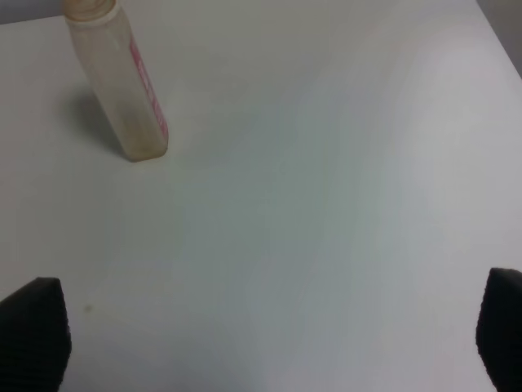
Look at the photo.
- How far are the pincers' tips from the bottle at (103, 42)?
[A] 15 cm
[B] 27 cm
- [B]
